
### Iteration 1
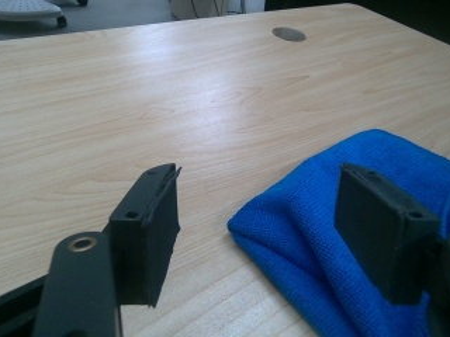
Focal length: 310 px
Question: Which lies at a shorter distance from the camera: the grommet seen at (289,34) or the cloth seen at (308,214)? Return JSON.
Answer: {"estimate": "cloth"}

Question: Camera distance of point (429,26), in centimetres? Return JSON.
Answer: {"estimate_cm": 88.3}

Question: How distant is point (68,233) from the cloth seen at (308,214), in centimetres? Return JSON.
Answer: {"estimate_cm": 13.8}

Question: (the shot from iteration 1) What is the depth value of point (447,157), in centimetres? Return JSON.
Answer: {"estimate_cm": 27.3}

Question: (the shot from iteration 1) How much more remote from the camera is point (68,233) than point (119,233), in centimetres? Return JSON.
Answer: {"estimate_cm": 10.5}


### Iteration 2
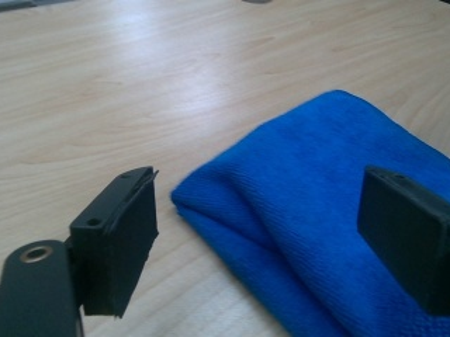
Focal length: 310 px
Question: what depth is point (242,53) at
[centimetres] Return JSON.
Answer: {"estimate_cm": 29.6}


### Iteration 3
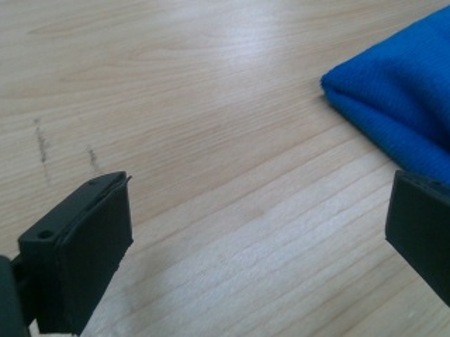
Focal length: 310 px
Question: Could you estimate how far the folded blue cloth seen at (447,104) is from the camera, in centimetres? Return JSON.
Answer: {"estimate_cm": 13.3}

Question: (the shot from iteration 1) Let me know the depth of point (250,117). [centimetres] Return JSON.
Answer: {"estimate_cm": 28.0}

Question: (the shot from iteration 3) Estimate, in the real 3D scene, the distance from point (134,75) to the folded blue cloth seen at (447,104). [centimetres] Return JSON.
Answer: {"estimate_cm": 16.0}

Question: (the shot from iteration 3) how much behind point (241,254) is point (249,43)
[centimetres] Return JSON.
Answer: {"estimate_cm": 7.5}

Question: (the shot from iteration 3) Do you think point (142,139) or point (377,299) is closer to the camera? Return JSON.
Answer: {"estimate": "point (377,299)"}

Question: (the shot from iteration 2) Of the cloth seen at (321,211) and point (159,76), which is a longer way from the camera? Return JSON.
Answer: {"estimate": "point (159,76)"}

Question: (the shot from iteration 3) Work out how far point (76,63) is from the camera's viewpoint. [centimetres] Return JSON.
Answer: {"estimate_cm": 18.1}

